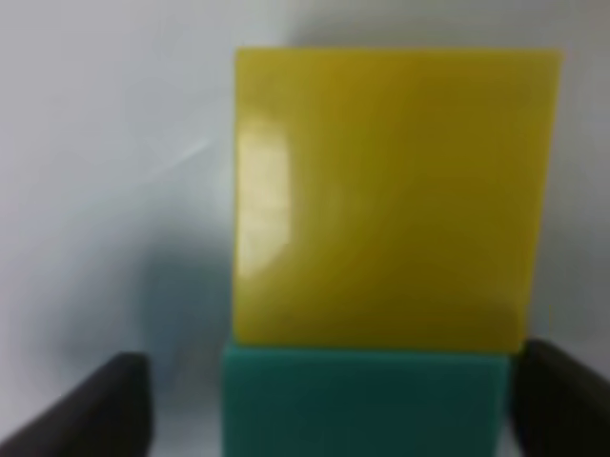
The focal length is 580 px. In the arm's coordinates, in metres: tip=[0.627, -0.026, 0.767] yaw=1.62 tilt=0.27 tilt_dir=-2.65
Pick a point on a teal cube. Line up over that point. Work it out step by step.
Teal cube: at (362, 400)
Where the gripper would land: (319, 373)
Offset right in the picture ≈ 0.008 m
Offset up in the picture ≈ 0.005 m, after correcting for the viewing angle (in raw pixels, the point is below the landing spot)
Picture right, in the arm's axes = (cos(yaw), sin(yaw)) = (cos(1.62), sin(1.62)) = (-0.049, 0.999)
Picture up, in the arm's axes = (-sin(yaw), cos(yaw)) = (-0.999, -0.049)
Move = offset right × picture right + offset up × picture up = 0.008 × (-0.049, 0.999) + 0.005 × (-0.999, -0.049) = (-0.005, 0.008) m
New position = tip + move = (0.627, -0.026) + (-0.005, 0.008) = (0.622, -0.018) m
Distance to move = √((-0.005)² + 0.008²) = 0.009 m
Lined up already (within 0.02 m)? 0.009 < 0.02, so yes
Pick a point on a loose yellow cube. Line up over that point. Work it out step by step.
Loose yellow cube: at (391, 200)
Where the gripper would land: (319, 373)
Offset right in the picture ≈ 0.012 m
Offset up in the picture ≈ 0.038 m
Picture right, in the arm's axes = (cos(yaw), sin(yaw)) = (cos(1.62), sin(1.62)) = (-0.049, 0.999)
Picture up, in the arm's axes = (-sin(yaw), cos(yaw)) = (-0.999, -0.049)
Move = offset right × picture right + offset up × picture up = 0.012 × (-0.049, 0.999) + 0.038 × (-0.999, -0.049) = (-0.039, 0.010) m
New position = tip + move = (0.627, -0.026) + (-0.039, 0.010) = (0.588, -0.016) m
Distance to move = √((-0.039)² + 0.010²) = 0.040 m
Lined up already (within 0.02 m)? 0.040 ≥ 0.02, so no
